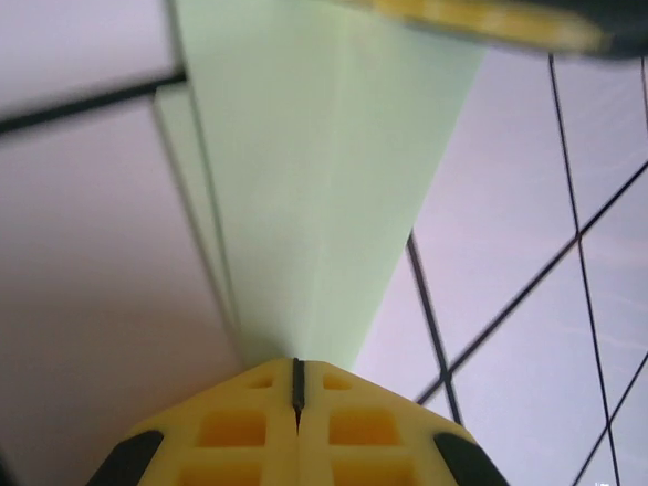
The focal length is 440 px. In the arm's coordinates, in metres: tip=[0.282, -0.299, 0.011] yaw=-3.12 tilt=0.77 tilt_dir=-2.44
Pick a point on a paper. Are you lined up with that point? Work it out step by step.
Paper: pixel (316, 178)
Where the gripper would land if lowered vertically: (287, 378)
Offset right in the image ~ 0.007 m
Offset up in the image ~ 0.045 m
Image right, in the arm's axes = (cos(yaw), sin(yaw)) = (cos(-3.12), sin(-3.12)) = (-1.000, -0.022)
Image up, in the arm's axes = (-sin(yaw), cos(yaw)) = (0.022, -1.000)
Move = offset right * image right + offset up * image up = 0.007 * (-1.000, -0.022) + 0.045 * (0.022, -1.000) = (-0.006, -0.045) m
New position = tip + move = (0.282, -0.299) + (-0.006, -0.045) = (0.276, -0.344) m
Distance to move = sqrt((-0.006)**2 + (-0.045)**2) = 0.045 m
Lined up (within 0.02 m)? 0.045 >= 0.02, so no
